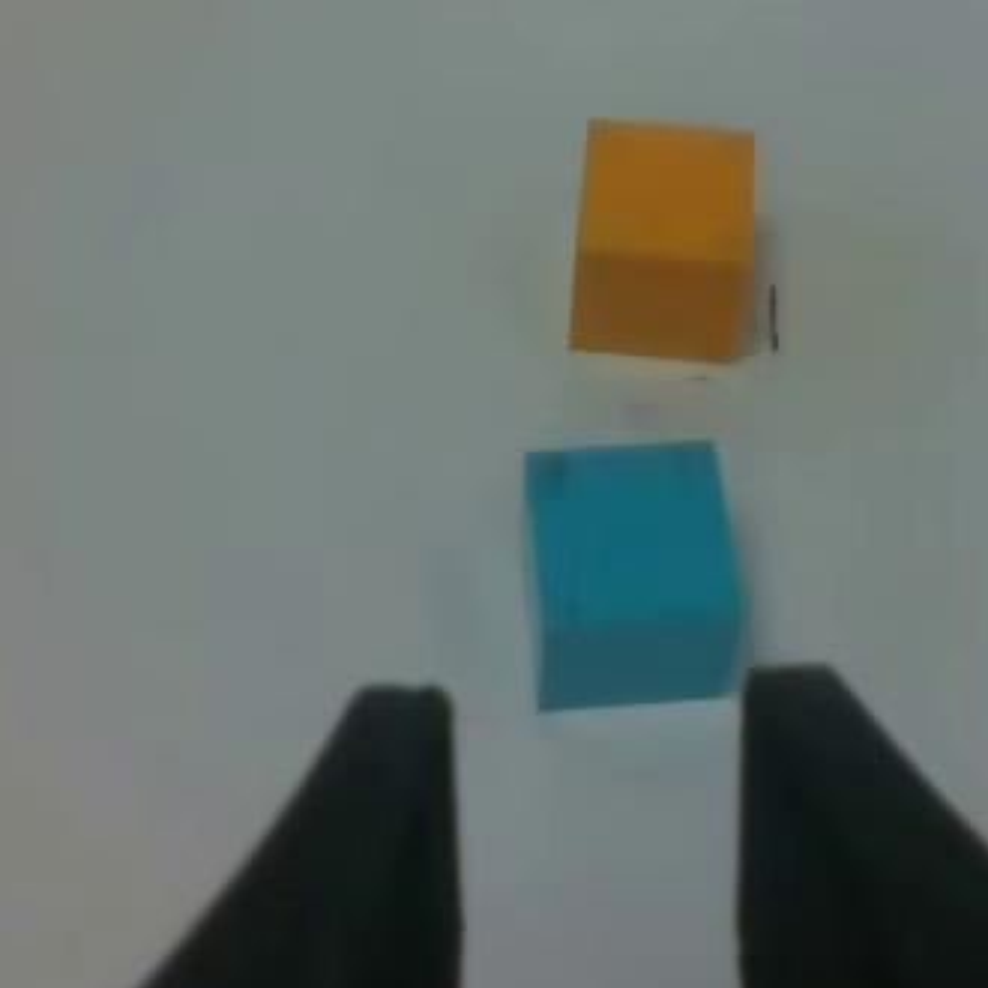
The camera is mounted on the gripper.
the blue cube @ (633, 573) side-to-side offset = right by 0.026 m
the orange cube @ (669, 235) depth from viewpoint = 0.405 m
fingertip plane to the blue cube @ (633, 573) = 0.210 m
required lateral move for the orange cube @ (669, 235) = right
